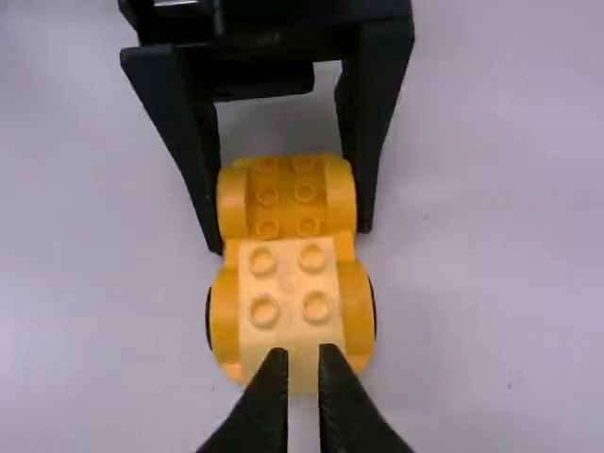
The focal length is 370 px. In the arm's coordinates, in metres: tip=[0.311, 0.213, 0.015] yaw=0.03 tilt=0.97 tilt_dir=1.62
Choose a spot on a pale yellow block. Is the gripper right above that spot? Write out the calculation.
Pale yellow block: at (290, 302)
Where the gripper would land: (307, 377)
Gap right in the picture: about -0.005 m
Gap up in the picture: about 0.022 m
Picture right, in the arm's axes = (cos(yaw), sin(yaw)) = (cos(0.03), sin(0.03)) = (1.000, 0.030)
Picture up, in the arm's axes = (-sin(yaw), cos(yaw)) = (-0.030, 1.000)
Move = gap right * picture right + gap up * picture up = -0.005 * (1.000, 0.030) + 0.022 * (-0.030, 1.000) = (-0.006, 0.022) m
New position = tip + move = (0.311, 0.213) + (-0.006, 0.022) = (0.305, 0.235) m
Distance to move = sqrt((-0.006)^2 + 0.022^2) = 0.023 m
Lined up (within 0.02 m)? 0.023 >= 0.02, so no
